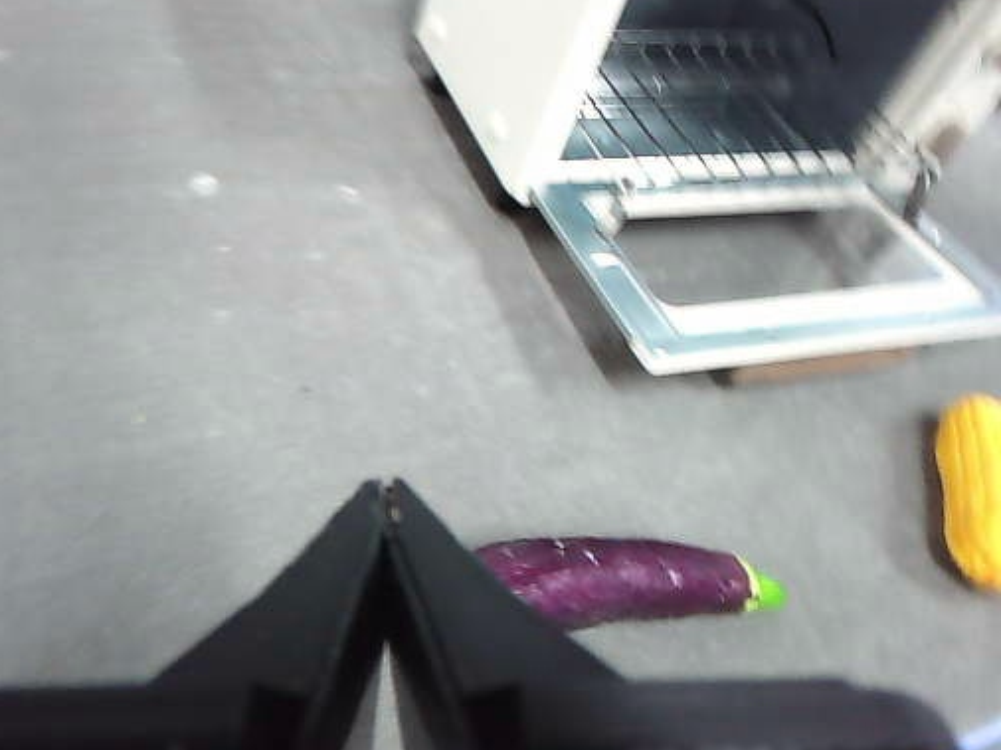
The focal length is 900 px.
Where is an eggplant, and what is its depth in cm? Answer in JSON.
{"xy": [586, 582], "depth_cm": 37.7}
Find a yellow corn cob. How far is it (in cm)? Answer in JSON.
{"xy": [968, 444], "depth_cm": 49.4}
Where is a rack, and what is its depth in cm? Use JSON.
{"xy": [681, 107], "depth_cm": 67.7}
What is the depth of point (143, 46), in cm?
65.1
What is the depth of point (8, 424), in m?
0.414
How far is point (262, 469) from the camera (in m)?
0.426
